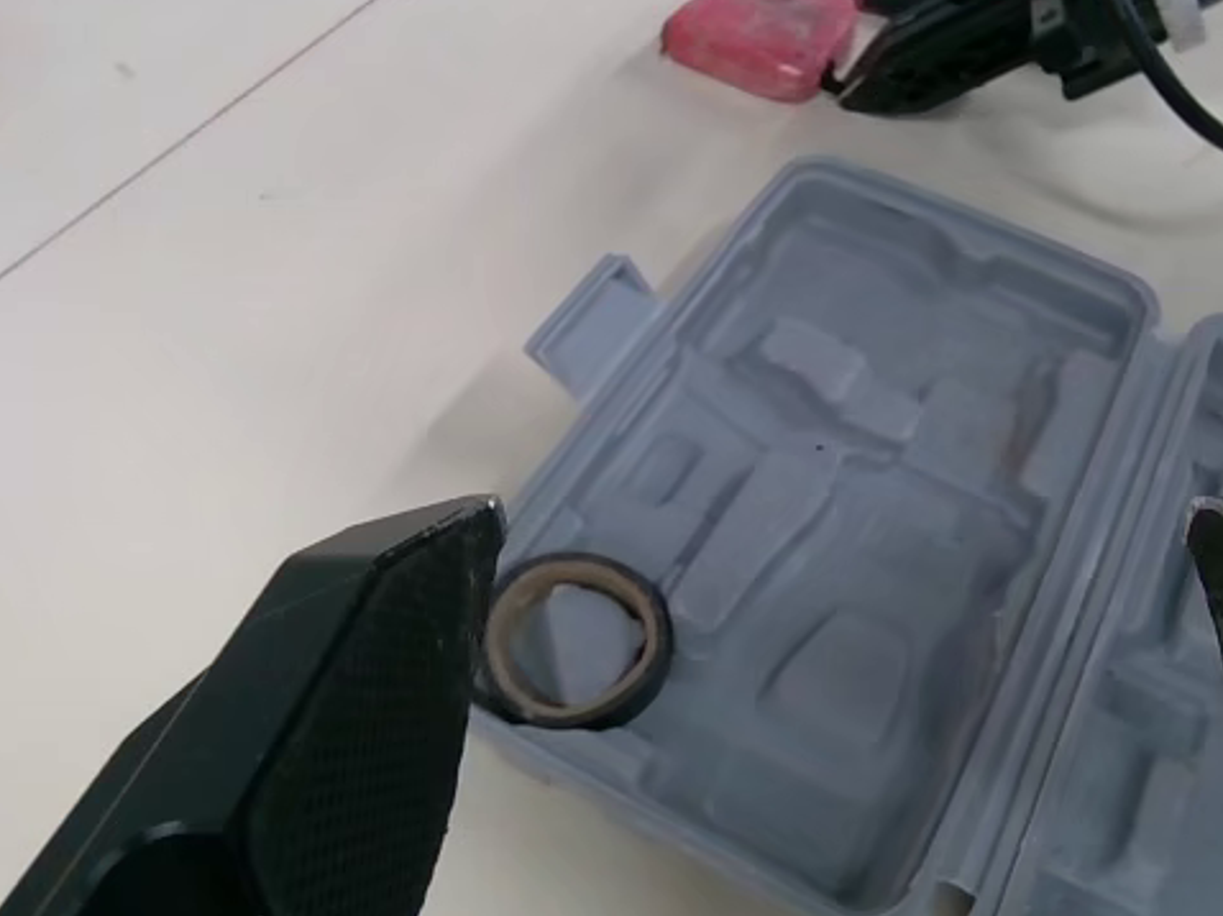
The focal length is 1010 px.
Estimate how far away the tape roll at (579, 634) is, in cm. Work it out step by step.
Physical span ≈ 4.0 cm
Edges: (562, 727), (595, 556)
Span in pixels = √((595 − 562)² + (727 − 556)²) = 174 px
Distance = focal length × physical span ÷ span in pixels = 1010 × 4.0 ÷ 174 = 23.2 cm
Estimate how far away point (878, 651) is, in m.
0.23
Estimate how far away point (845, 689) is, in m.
0.23
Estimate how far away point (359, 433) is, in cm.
26.4
